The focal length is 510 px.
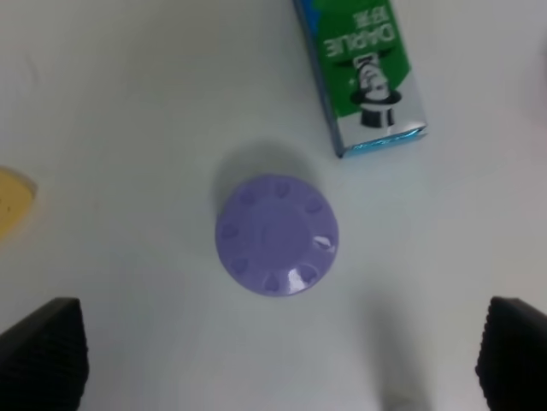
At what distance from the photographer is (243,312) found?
37.1cm

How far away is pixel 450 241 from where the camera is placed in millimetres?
371

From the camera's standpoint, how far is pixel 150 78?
382mm

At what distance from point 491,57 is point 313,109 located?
134 millimetres

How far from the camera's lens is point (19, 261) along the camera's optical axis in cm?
37.5

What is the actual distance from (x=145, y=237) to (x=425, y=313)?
0.21 meters

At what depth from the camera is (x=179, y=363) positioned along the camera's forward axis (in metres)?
0.37

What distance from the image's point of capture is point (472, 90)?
14.82 inches

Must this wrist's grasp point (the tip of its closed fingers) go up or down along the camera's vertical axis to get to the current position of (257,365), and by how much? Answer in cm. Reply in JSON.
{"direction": "down", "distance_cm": 8.1}

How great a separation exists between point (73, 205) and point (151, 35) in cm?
13.7

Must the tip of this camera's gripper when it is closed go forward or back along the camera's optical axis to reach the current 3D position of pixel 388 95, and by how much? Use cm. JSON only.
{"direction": "forward", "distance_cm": 21.1}

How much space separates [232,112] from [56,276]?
17.3 centimetres

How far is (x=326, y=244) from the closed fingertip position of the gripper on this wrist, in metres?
0.20

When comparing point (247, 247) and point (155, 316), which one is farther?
point (155, 316)

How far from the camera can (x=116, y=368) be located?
37.0cm

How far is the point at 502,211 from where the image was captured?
37.2 centimetres

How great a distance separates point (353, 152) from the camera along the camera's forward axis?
34.5 cm

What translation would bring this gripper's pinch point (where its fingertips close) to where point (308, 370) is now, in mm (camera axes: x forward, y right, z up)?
(249, 22, -84)

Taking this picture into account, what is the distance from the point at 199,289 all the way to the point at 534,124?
0.27m

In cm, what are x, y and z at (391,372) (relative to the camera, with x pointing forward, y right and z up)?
(36.8, 8.5, -11.6)

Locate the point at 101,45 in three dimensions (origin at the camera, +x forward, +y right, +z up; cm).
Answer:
(38.5, -12.6, 12.0)

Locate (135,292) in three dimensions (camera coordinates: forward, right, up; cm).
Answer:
(37.3, -9.8, -6.0)

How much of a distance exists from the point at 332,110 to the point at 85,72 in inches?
7.38

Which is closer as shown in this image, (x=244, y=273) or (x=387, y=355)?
(x=244, y=273)

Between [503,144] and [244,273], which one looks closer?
[244,273]
